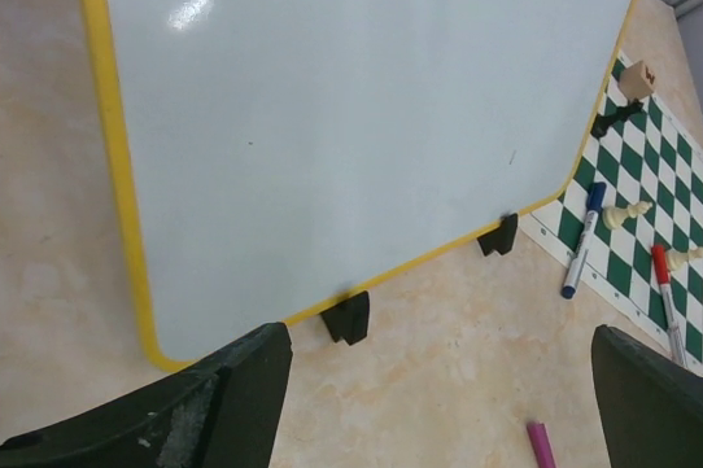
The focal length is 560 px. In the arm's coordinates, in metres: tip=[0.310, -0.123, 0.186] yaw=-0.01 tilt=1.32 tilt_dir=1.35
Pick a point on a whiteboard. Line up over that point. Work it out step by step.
Whiteboard: pixel (356, 93)
Spot straight below the gripper: (215, 407)
Error right in the image ≈ 0.005 m
Error up in the image ≈ 0.121 m
Image right, in the arm's axes = (cos(yaw), sin(yaw)) = (cos(-0.01), sin(-0.01)) = (1.000, -0.010)
Image up, in the arm's axes = (-sin(yaw), cos(yaw)) = (0.010, 1.000)
Move = error right × image right + error up × image up = 0.005 × (1.000, -0.010) + 0.121 × (0.010, 1.000) = (0.006, 0.121) m
New position = tip + move = (0.310, -0.123) + (0.006, 0.121) = (0.316, -0.002) m
Distance to move = √(0.006² + 0.121²) = 0.121 m
Already lined up (within 0.02 m)? 0.121 ≥ 0.02, so no
